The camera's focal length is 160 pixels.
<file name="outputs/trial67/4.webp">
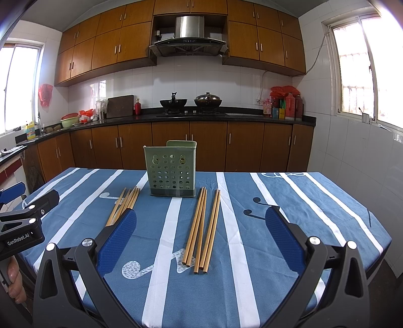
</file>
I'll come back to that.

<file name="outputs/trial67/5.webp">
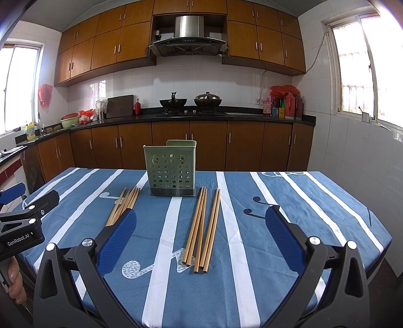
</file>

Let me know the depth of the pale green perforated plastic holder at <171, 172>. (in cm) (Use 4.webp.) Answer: 39.5 centimetres
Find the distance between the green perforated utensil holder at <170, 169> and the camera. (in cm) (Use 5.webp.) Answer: 39.3 centimetres
